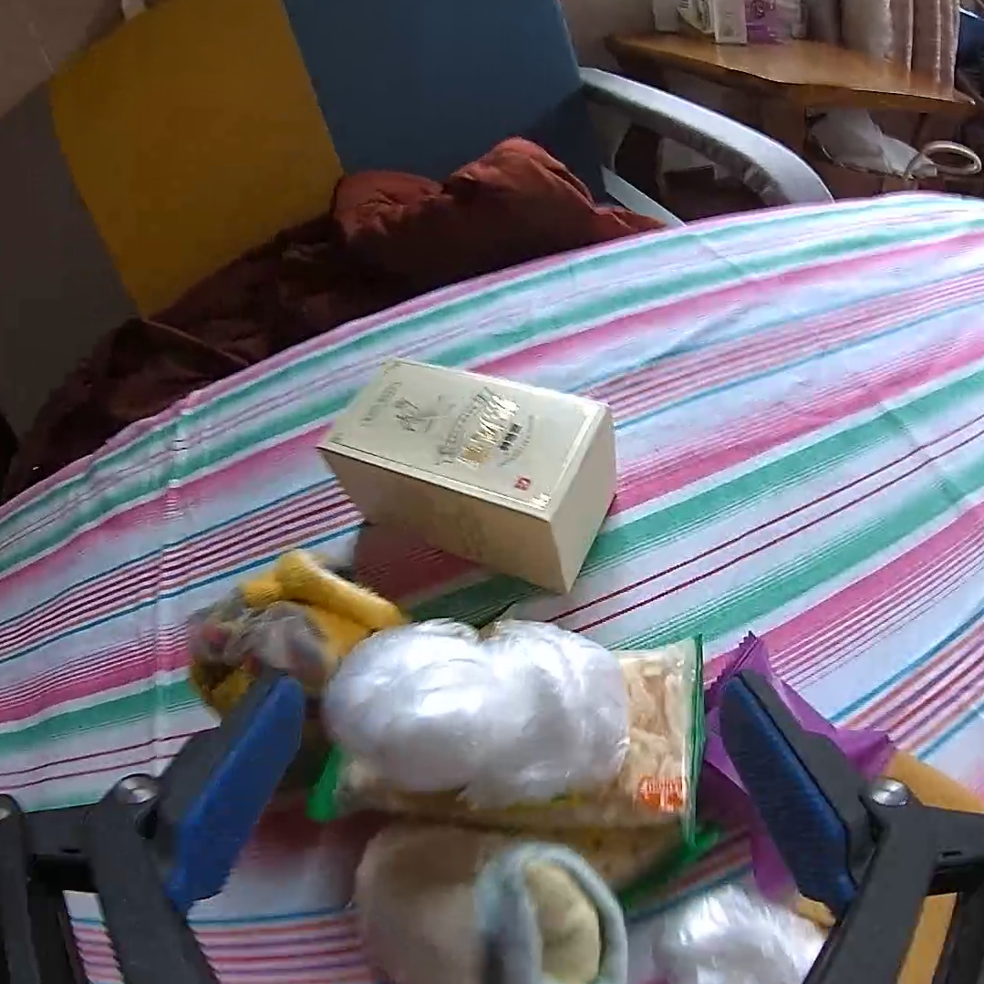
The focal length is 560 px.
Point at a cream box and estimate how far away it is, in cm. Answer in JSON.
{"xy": [477, 469], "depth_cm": 18.2}
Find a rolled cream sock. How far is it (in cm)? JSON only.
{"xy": [523, 916], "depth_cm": 9.1}
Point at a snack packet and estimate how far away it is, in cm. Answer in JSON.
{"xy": [659, 751], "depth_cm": 13.3}
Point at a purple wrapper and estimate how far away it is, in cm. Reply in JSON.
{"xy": [865, 753], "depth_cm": 12.9}
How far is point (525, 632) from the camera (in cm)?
12.9
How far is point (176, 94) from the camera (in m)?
0.506
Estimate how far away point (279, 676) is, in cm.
10.6
